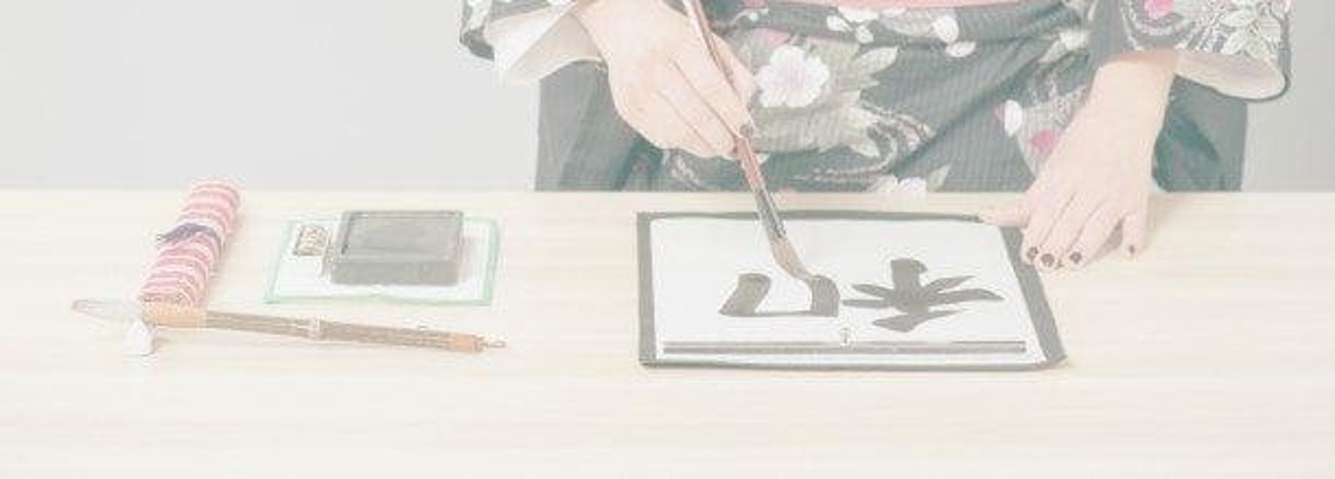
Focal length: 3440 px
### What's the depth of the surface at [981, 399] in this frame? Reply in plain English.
The image puts the surface at [981, 399] at a depth of 7.0 feet.

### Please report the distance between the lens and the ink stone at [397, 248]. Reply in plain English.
The distance from the camera to the ink stone at [397, 248] is 7.6 feet.

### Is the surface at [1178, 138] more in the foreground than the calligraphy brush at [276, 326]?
No

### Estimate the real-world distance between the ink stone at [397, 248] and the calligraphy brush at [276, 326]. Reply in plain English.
The actual distance between the ink stone at [397, 248] and the calligraphy brush at [276, 326] is close to 0.5 feet.

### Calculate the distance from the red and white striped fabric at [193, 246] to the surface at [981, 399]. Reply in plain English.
Going straight from the red and white striped fabric at [193, 246] to the surface at [981, 399] covers 1.8 feet.

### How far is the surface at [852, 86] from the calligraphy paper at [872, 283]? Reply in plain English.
A straight line from the surface at [852, 86] to the calligraphy paper at [872, 283] would be 1.0 feet long.

